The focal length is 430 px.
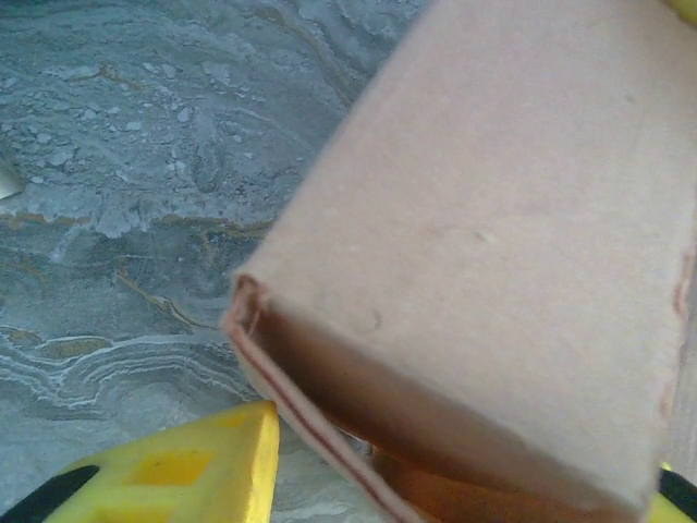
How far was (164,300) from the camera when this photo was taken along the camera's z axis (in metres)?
0.12

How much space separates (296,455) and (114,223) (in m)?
0.09

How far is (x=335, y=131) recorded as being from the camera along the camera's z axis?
0.16 m

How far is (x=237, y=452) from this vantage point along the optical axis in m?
0.07

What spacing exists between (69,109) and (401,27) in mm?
130

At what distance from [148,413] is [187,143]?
0.272 feet

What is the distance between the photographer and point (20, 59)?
5.04 inches

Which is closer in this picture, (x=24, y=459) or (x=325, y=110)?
(x=24, y=459)

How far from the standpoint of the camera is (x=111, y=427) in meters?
0.11

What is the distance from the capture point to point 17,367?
109mm

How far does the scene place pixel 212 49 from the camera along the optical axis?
14.9 cm

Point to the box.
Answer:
[490,218]

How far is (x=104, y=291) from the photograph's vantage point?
119 mm

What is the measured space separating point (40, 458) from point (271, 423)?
0.217 ft

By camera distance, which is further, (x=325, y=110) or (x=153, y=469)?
(x=325, y=110)

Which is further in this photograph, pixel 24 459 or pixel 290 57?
pixel 290 57

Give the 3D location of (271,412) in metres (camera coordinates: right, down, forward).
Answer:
(-0.017, 0.030, 0.086)

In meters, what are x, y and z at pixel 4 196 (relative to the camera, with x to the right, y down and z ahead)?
(-0.097, -0.018, 0.117)
